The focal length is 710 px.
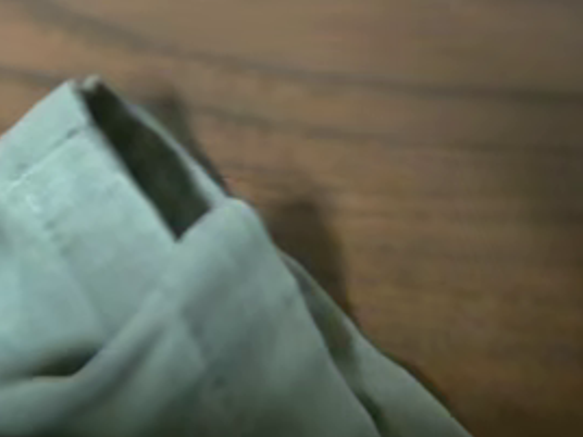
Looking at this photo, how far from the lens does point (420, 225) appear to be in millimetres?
128

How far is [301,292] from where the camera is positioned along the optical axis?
119 millimetres

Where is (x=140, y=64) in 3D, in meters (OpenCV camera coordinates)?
(-0.033, -0.034, 0.153)

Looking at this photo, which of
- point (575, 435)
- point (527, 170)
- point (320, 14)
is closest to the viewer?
point (575, 435)

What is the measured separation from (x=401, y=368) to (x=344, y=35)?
2.75 inches

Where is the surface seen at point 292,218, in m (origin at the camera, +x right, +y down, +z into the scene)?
(0.000, 0.000, 0.131)

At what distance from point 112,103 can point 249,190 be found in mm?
37

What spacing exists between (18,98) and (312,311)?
3.33 inches

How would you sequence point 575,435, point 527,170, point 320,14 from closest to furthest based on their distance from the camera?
point 575,435
point 527,170
point 320,14

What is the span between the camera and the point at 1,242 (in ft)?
0.43

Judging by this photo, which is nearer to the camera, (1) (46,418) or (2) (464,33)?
(1) (46,418)

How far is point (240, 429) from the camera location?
0.11 meters

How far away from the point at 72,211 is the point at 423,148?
2.62 inches

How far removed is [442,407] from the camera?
0.11 meters

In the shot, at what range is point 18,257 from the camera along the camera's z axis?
131mm

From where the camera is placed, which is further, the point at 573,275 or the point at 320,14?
the point at 320,14

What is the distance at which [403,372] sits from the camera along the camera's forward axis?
0.377 ft

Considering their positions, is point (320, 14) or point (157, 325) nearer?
point (157, 325)

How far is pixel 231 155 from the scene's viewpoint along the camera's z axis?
5.47 inches

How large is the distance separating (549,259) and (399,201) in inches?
1.01

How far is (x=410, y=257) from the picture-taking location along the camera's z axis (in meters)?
0.12

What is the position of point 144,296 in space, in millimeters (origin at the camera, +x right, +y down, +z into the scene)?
(-26, 14, 123)

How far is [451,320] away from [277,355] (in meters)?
0.03
